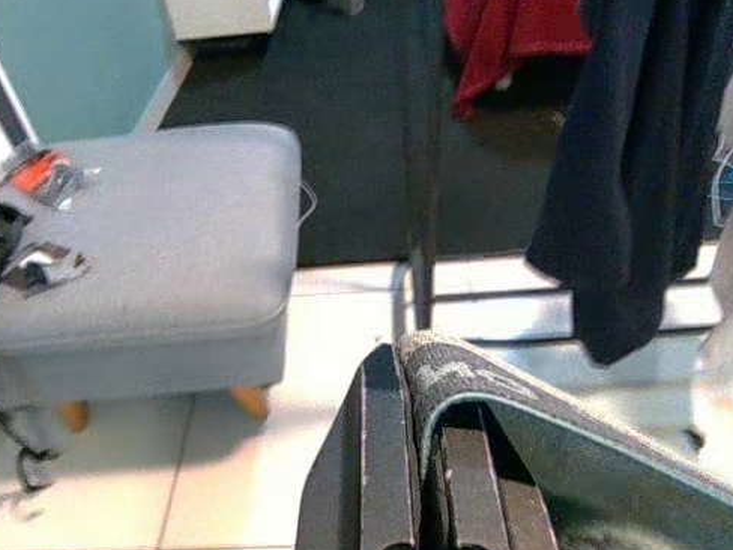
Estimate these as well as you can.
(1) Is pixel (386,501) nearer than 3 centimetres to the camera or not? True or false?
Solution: false
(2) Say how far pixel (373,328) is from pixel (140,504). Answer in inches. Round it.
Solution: It's about 21 inches.
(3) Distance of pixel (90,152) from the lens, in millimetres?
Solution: 1144 millimetres.
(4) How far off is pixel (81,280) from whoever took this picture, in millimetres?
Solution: I'd say 858 millimetres.
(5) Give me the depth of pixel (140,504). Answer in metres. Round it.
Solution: I'd say 0.99 metres.
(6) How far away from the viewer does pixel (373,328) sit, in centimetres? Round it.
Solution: Its depth is about 126 centimetres.
